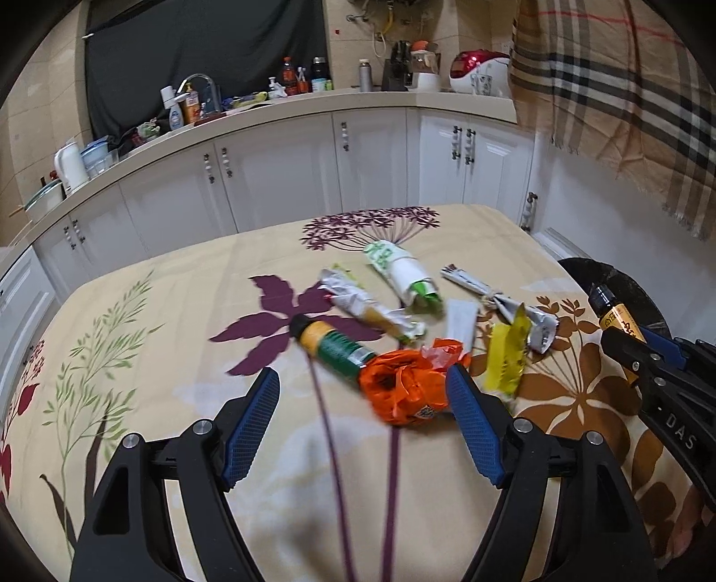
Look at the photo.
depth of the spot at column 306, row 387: 166 millimetres
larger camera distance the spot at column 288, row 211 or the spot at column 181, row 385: the spot at column 288, row 211
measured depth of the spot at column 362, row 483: 120 millimetres
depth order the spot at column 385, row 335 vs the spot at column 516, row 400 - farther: the spot at column 385, row 335
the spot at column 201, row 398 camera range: 160 millimetres
